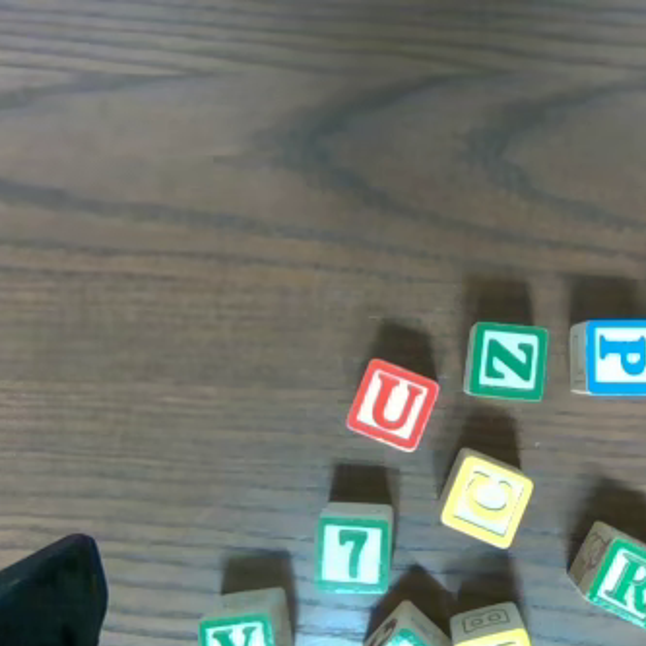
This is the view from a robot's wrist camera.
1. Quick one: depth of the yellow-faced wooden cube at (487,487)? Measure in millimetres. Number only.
254
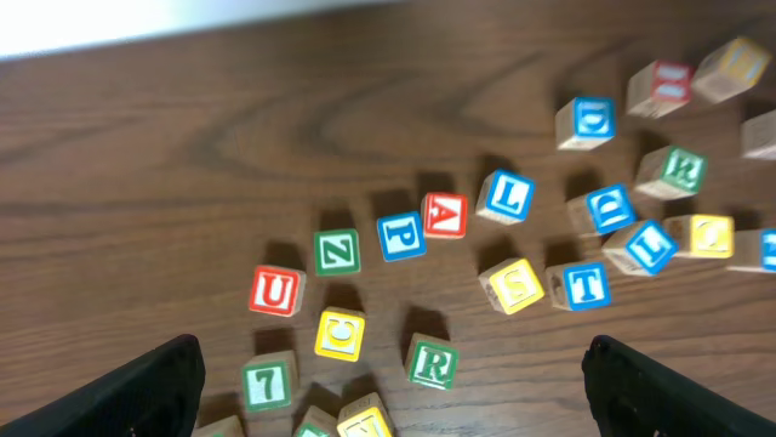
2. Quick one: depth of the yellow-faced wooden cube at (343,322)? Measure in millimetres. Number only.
269
